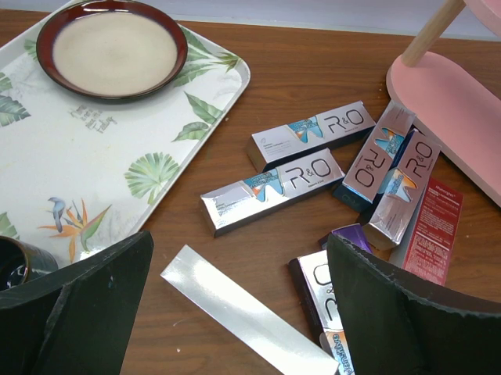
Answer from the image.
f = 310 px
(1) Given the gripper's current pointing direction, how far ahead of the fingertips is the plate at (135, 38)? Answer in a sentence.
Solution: Ignoring sideways offset, the plate at (135, 38) is ahead of the fingertips along the tool axis by 0.405m.
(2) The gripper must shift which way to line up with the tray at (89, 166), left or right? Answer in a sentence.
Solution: Relative to my fingers, the tray at (89, 166) is on my left.
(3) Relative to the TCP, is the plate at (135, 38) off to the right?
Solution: no
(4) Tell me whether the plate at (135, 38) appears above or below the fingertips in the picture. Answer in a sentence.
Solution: In the picture, the plate at (135, 38) is above the fingertips.
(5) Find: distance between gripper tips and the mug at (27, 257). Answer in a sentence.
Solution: From the end effector fingertips to the mug at (27, 257) it is 0.221m.
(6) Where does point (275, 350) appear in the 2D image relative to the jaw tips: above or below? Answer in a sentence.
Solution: In the 2D image, point (275, 350) is below the jaw tips.
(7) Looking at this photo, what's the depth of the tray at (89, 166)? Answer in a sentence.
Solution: From the viewpoint of this photo, the tray at (89, 166) is 0.381m away.
